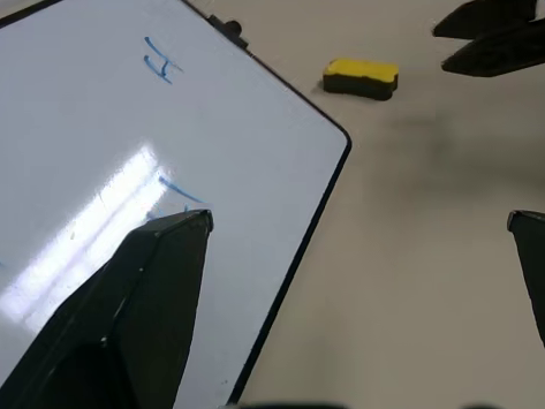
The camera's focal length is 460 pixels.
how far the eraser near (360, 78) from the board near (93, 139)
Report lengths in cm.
Roughly 26.3 cm in a straight line.
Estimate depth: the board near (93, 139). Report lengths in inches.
The camera is 8.8 in from the board near (93, 139).
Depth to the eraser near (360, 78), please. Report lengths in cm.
Its depth is about 42.6 cm.
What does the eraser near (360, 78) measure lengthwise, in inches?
I make the eraser near (360, 78) about 2.8 in.
